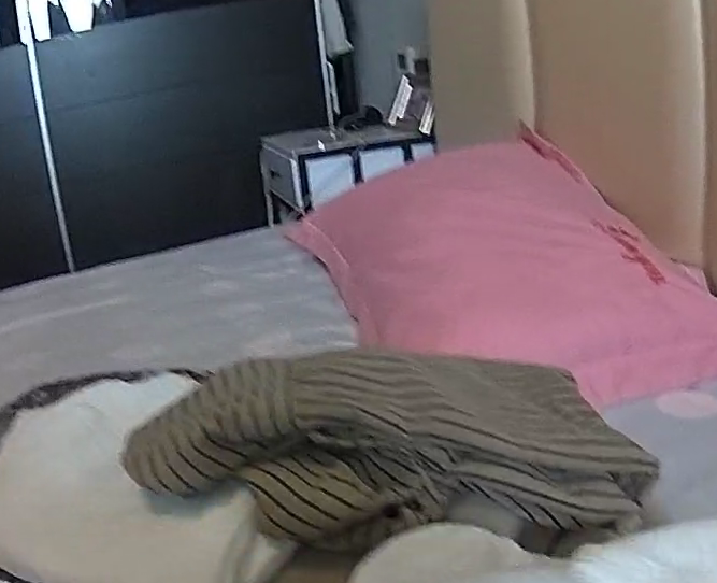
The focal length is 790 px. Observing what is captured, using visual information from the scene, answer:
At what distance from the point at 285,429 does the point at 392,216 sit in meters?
0.668

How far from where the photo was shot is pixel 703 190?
1.033 meters

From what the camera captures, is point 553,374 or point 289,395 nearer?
point 289,395

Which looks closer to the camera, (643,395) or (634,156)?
(643,395)

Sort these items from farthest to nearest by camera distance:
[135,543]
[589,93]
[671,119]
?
[589,93], [671,119], [135,543]

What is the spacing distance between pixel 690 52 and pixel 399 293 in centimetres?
51.9

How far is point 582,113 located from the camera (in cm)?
128.1

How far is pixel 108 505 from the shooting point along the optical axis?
1.788 ft

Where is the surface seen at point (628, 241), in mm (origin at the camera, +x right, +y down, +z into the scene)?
(316, -66, 918)

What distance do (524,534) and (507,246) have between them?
47.6cm

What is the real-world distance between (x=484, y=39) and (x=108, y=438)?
119.9cm

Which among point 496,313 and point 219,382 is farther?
point 496,313

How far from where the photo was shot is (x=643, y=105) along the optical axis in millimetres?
1116

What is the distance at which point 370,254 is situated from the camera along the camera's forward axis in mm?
1107

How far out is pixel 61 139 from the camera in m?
2.422

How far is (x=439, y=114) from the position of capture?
1.842 metres

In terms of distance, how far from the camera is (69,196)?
8.106ft

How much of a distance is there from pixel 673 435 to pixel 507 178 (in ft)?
1.740

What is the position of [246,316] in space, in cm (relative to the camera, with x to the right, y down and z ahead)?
(-16.7, 3.6, 120.3)

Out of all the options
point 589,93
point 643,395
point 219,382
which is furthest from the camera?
point 589,93

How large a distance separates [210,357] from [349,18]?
73.17 inches

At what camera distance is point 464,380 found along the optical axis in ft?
1.924

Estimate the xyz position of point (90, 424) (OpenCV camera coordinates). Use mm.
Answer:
(-216, 101, 619)
